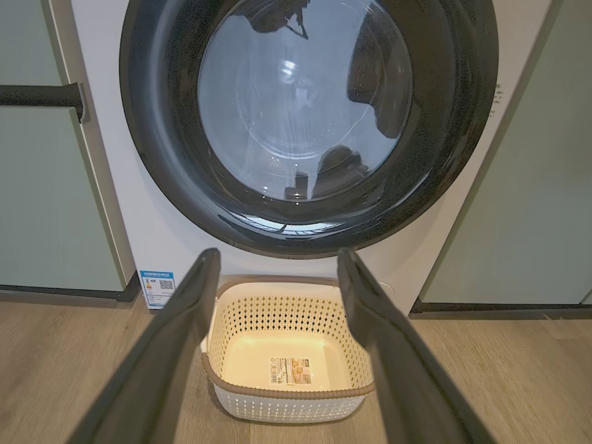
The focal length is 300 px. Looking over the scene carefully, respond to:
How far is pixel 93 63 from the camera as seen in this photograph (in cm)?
38.4

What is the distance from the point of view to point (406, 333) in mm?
68

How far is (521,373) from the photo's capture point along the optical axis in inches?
26.33

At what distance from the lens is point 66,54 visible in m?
0.38

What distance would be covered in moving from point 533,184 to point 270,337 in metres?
0.58

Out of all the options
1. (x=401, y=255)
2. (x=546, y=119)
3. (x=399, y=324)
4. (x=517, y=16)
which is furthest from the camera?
(x=401, y=255)

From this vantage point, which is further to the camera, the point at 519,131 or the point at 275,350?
the point at 275,350

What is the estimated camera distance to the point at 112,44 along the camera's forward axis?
0.37m

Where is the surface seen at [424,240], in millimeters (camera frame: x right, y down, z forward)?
(242, 36, 585)

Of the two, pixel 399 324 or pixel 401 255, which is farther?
pixel 401 255

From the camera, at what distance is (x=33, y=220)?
0.52 m

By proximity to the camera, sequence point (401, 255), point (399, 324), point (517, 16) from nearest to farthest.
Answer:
1. point (399, 324)
2. point (517, 16)
3. point (401, 255)

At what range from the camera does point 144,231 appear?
544mm

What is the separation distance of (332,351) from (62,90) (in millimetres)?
669

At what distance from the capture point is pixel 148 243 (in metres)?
0.56

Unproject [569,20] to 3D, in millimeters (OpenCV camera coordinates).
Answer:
(353, -261, 378)

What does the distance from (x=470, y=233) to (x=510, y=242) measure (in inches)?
3.67

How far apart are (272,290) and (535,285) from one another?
1.922 feet

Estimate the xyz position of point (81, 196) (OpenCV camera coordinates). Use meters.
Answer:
(-0.370, -0.044, 0.494)

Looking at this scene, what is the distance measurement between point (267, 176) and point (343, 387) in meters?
0.43

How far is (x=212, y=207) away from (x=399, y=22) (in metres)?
0.37

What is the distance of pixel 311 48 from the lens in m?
0.40

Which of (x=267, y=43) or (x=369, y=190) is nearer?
(x=267, y=43)
